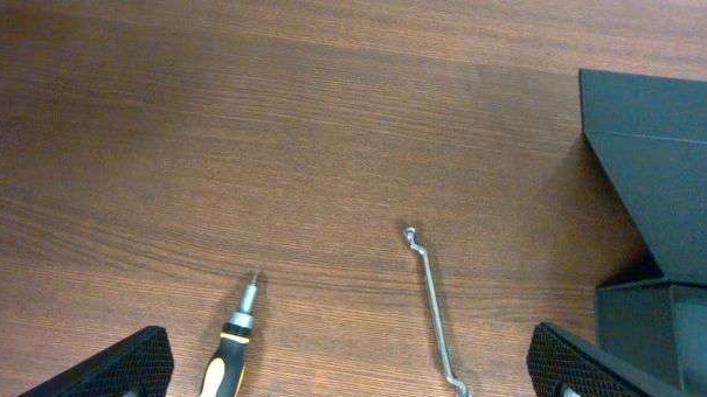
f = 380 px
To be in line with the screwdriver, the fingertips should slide 4.0 inches left.
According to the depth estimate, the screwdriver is 11.9 inches from the camera.
